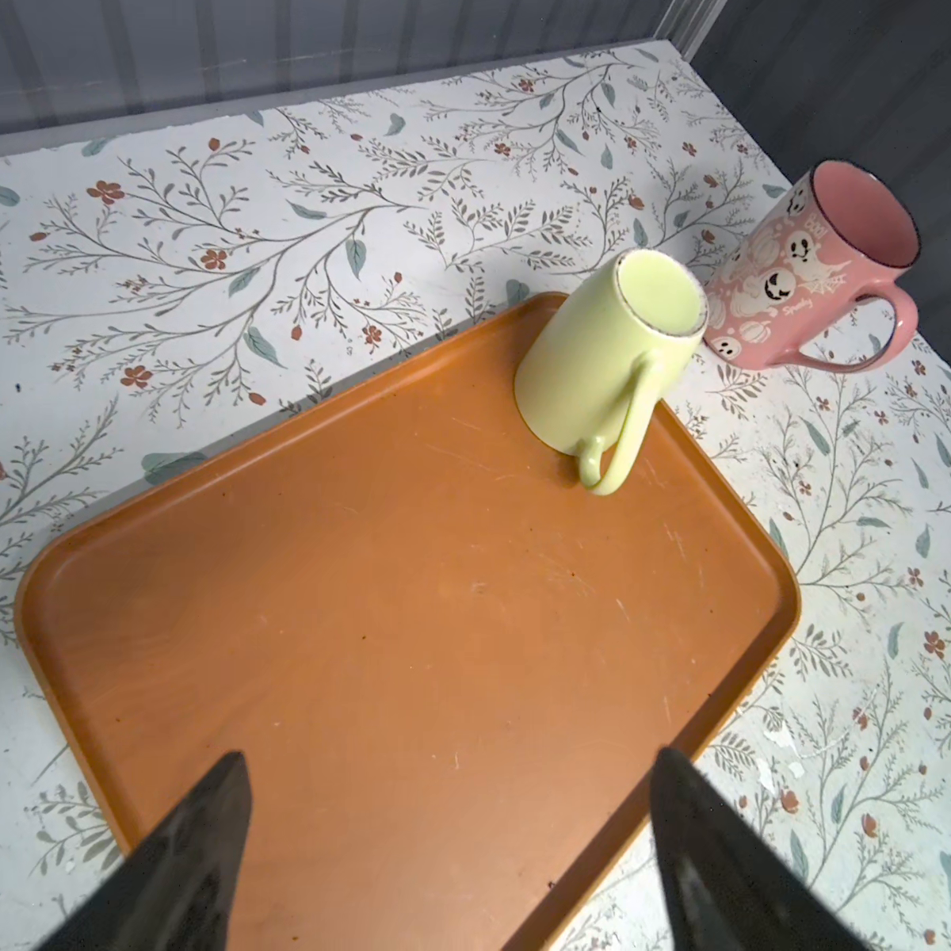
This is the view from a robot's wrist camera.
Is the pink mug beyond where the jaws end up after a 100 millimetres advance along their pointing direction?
yes
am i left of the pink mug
yes
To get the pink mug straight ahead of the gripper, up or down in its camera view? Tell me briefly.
Should be up.
